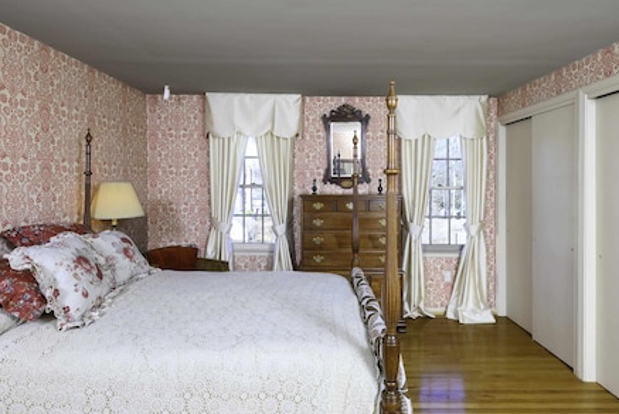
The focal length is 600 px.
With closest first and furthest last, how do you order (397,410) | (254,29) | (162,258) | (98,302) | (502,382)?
(397,410) < (98,302) < (254,29) < (502,382) < (162,258)

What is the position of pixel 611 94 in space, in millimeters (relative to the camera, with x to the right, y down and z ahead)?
(2011, -747, 4185)

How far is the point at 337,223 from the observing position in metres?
5.79

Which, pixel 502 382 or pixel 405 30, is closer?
pixel 405 30

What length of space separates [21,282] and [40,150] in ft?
4.86

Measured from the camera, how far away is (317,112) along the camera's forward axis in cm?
632

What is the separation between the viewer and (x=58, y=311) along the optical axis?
2502mm

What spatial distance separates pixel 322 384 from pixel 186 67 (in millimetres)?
3248

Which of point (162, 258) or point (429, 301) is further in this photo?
point (429, 301)

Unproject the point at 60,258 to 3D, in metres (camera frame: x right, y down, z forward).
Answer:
(-1.16, 0.24, 2.72)

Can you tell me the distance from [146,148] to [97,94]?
1433mm

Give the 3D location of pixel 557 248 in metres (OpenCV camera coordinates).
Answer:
(2.00, 0.34, 4.98)

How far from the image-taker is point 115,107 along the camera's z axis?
5.20 metres

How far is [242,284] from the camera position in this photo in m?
3.60

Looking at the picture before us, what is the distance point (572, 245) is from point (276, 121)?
2993 mm

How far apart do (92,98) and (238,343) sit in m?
3.13

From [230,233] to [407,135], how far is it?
2.10m

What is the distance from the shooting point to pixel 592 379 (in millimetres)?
4360

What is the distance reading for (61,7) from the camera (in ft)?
10.2

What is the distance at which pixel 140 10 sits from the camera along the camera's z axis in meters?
3.17

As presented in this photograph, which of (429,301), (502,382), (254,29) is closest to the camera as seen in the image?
(254,29)

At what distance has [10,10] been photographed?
3.15 meters
